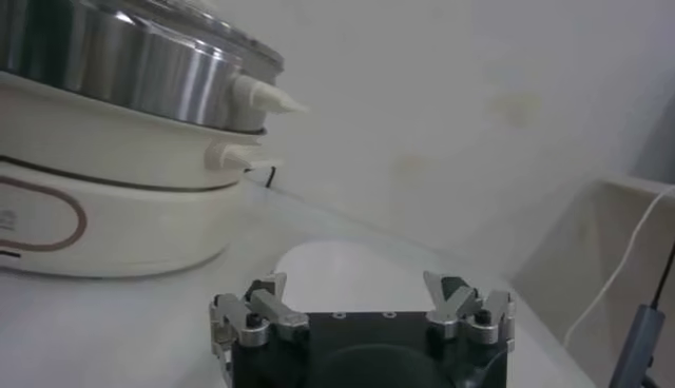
> Quick one: depth of point (625, 181)?
23.0 inches.
> depth of point (635, 147)
25.7 inches.
> If I'm looking through this camera, how far away is point (252, 208)?
23.1 inches.
> Am I right that point (516, 262) is closer to the camera than point (189, 99), or not?
No.
> how far away is point (249, 280) from the camera in this shot
14.6 inches.
